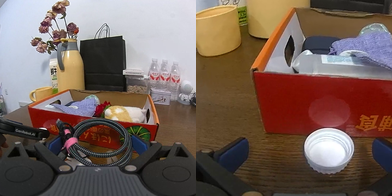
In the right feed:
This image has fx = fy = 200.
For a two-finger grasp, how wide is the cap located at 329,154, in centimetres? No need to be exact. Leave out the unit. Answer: 4
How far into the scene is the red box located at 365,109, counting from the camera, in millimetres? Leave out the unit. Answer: 159
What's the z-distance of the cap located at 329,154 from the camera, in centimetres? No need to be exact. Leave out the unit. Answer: 15
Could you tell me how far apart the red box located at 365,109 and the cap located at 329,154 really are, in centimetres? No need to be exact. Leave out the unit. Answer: 5
